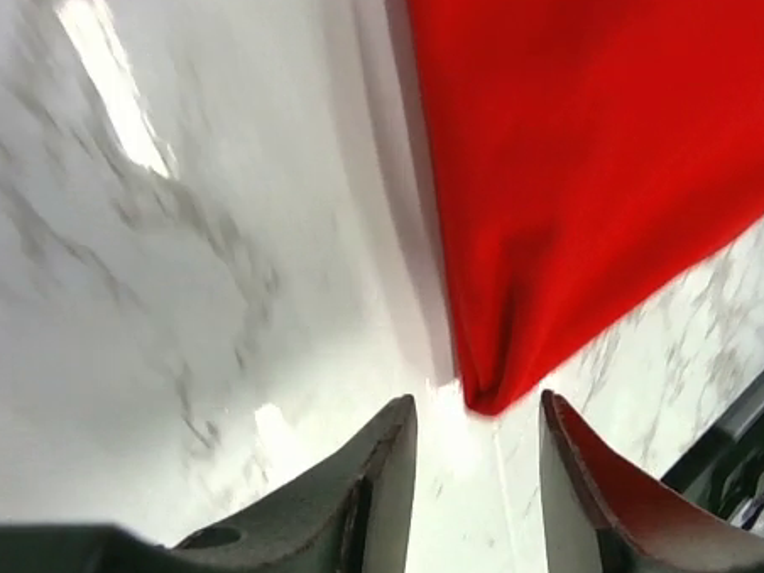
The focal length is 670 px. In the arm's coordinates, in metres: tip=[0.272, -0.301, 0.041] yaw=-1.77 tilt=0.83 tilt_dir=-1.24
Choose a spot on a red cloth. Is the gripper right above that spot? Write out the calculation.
Red cloth: pixel (638, 81)
Spot straight below the gripper: (370, 347)
Gap right in the picture ≈ 0.068 m
Gap up in the picture ≈ 0.062 m
Picture right, in the arm's axes = (cos(yaw), sin(yaw)) = (cos(-1.77), sin(-1.77)) = (-0.198, -0.980)
Picture up, in the arm's axes = (-sin(yaw), cos(yaw)) = (0.980, -0.198)
Move = gap right * picture right + gap up * picture up = 0.068 * (-0.198, -0.980) + 0.062 * (0.980, -0.198) = (0.047, -0.079) m
Goal = tip + move = (0.272, -0.301) + (0.047, -0.079) = (0.319, -0.380) m
Length of the move = sqrt(0.047^2 + (-0.079)^2) = 0.092 m
Lined up (within 0.02 m)? 0.092 >= 0.02, so no
